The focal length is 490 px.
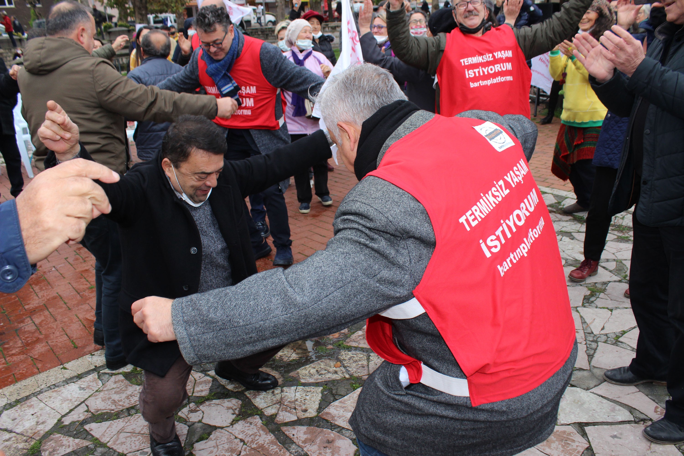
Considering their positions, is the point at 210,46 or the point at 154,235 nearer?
the point at 154,235

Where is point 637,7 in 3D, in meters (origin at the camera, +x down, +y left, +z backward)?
(-2.40, -3.22, -5.30)

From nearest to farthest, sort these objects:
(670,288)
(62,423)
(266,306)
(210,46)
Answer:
(266,306)
(670,288)
(62,423)
(210,46)

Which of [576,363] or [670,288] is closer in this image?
[670,288]

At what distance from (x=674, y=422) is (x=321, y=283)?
2.28 metres

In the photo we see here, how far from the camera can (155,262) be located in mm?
2406

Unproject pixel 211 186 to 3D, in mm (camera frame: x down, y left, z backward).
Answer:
(-207, 657, -2455)

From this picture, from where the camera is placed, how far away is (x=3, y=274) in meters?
1.26

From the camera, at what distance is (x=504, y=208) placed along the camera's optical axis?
1.38m

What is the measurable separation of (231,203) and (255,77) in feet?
6.77

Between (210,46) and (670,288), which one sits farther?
(210,46)

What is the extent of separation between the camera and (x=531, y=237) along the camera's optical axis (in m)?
1.45

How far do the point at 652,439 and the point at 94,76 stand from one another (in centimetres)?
380

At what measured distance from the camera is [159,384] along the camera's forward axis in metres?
2.34

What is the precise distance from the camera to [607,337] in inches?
131

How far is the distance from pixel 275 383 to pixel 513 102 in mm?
2764

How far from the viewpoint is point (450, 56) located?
3.81m

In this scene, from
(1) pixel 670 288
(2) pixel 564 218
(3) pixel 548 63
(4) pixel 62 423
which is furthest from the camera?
(3) pixel 548 63

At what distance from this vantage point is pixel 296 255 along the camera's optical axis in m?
4.80

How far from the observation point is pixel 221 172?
8.50 feet

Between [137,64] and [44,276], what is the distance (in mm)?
3560

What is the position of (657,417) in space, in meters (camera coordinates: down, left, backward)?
(1.02, -1.70, -2.63)

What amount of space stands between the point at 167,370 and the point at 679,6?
2898 mm
